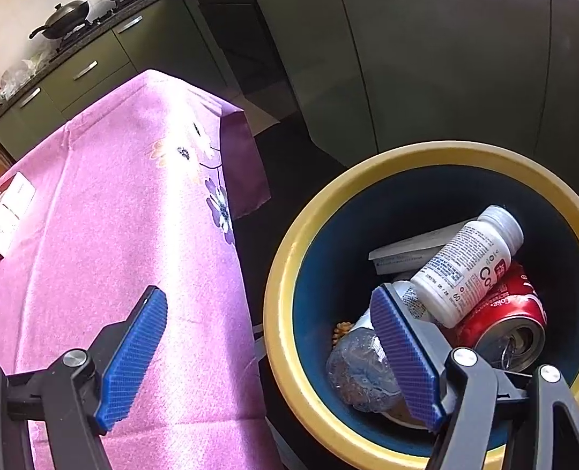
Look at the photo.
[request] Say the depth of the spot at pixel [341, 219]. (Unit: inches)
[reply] Maybe 9.8 in.
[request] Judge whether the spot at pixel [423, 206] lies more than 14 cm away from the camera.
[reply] Yep
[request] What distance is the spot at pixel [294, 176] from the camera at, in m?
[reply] The camera is 1.189 m from the spot at pixel [294, 176].
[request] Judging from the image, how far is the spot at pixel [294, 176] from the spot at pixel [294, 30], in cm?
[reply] Roughly 55.0 cm in a straight line.
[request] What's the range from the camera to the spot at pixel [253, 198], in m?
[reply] I'd say 0.617 m.
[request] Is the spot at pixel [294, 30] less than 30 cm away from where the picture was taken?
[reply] Nope
